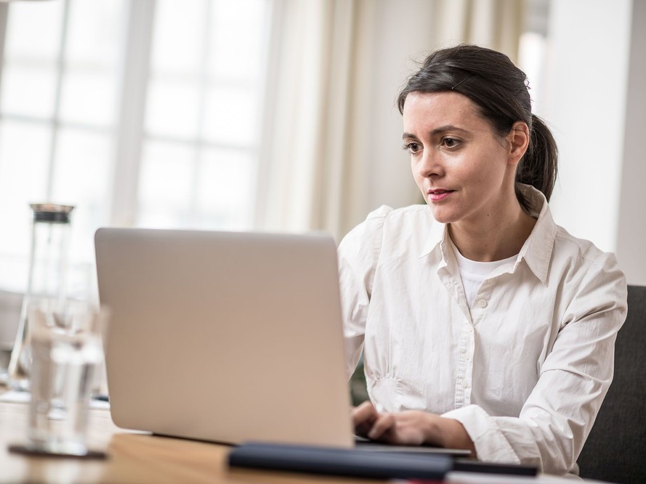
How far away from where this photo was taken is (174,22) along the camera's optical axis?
4003mm

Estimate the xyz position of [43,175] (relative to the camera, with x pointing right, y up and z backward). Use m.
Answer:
(-1.30, 0.31, -3.75)

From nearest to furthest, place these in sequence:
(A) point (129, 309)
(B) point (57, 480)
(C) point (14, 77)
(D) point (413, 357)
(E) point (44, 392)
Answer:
(B) point (57, 480)
(E) point (44, 392)
(A) point (129, 309)
(D) point (413, 357)
(C) point (14, 77)

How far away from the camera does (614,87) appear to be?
3.82 m

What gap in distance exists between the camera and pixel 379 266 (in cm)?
161

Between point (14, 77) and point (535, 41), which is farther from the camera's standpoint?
point (535, 41)

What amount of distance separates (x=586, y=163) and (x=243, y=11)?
1894 mm

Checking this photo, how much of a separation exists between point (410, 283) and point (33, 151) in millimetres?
2687

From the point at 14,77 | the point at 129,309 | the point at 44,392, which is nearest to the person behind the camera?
the point at 44,392

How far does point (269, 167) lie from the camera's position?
416cm

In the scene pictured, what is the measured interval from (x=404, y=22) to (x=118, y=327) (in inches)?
142

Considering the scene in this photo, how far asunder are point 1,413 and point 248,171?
3061mm

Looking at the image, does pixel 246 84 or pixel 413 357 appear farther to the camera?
pixel 246 84

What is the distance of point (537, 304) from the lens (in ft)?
4.75

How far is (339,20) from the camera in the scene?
4149 mm

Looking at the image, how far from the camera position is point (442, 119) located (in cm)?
151

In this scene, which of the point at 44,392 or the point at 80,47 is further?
the point at 80,47

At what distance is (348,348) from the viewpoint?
163cm

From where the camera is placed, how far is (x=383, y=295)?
1.59m

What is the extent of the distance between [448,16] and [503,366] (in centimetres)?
324

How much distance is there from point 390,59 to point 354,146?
20.7 inches

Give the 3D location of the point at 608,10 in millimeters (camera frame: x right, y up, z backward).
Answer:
(1373, 1114, -3881)

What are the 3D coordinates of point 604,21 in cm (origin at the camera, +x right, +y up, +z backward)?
(136, 107, -390)
